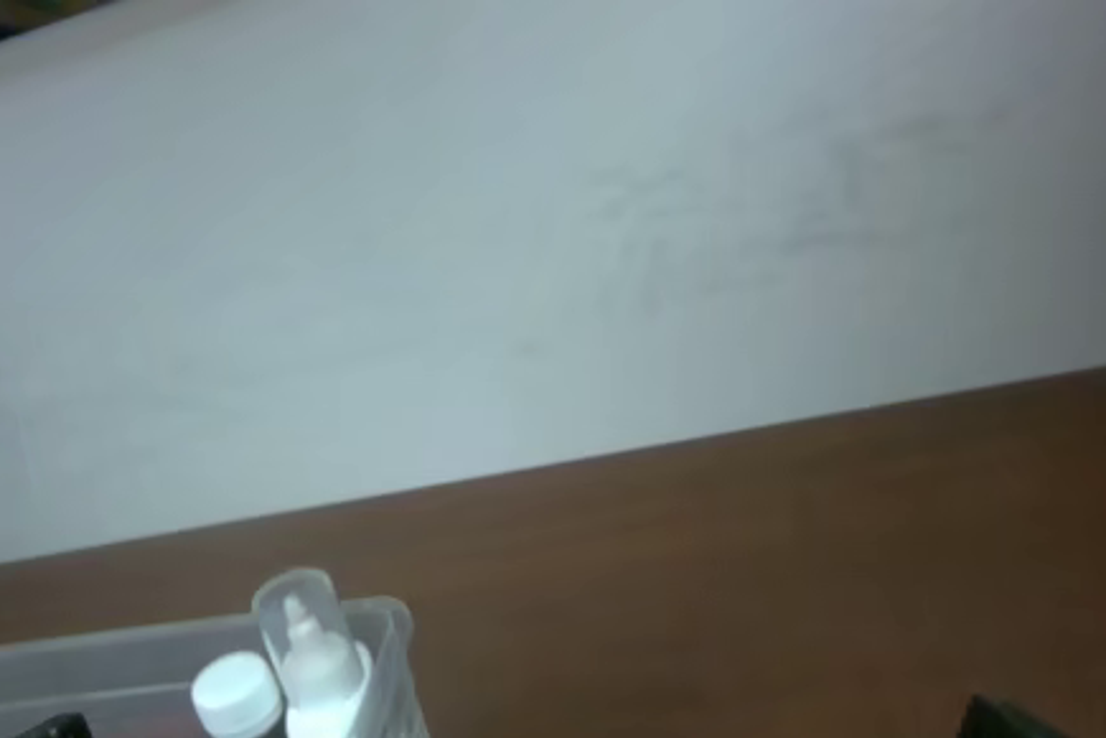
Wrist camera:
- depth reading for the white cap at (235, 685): 301 millimeters
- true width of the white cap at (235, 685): 29 millimeters
